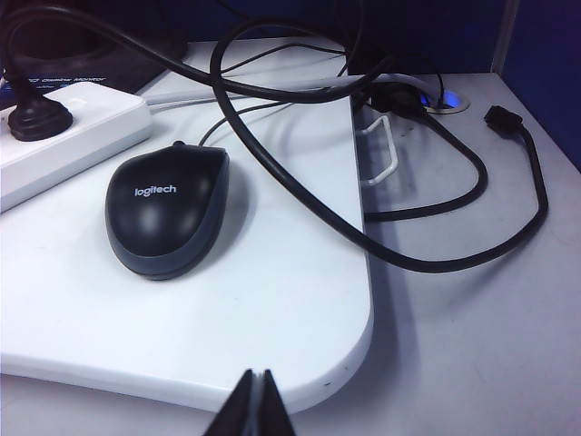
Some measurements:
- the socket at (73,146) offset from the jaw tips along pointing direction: 19.8 centimetres
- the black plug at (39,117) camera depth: 26.7 centimetres
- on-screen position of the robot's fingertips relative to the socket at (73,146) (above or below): below
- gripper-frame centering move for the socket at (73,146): 14.5 centimetres left / 2.4 centimetres down
